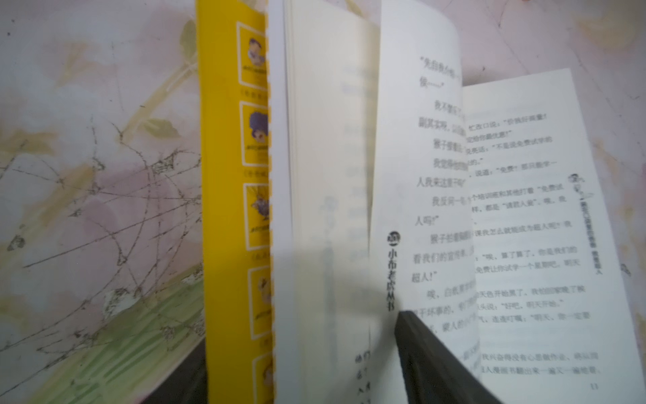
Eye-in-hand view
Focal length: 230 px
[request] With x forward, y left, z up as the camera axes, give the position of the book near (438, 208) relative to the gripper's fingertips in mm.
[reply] (7, -54, 46)
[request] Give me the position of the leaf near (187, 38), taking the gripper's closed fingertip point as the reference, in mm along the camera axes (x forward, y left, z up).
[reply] (55, 88, 149)
